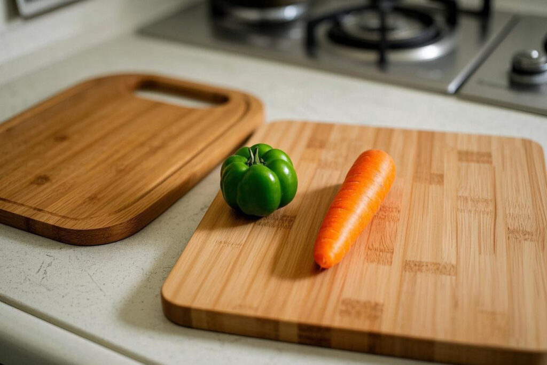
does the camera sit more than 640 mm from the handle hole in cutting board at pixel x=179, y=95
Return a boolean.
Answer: true
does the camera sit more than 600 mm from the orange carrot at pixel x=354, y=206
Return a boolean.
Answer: true
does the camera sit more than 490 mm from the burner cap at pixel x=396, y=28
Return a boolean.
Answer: true
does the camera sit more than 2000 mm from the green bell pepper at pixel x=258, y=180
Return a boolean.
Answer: false
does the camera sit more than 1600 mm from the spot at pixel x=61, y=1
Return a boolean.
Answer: false
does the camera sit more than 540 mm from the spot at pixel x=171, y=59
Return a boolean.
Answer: true
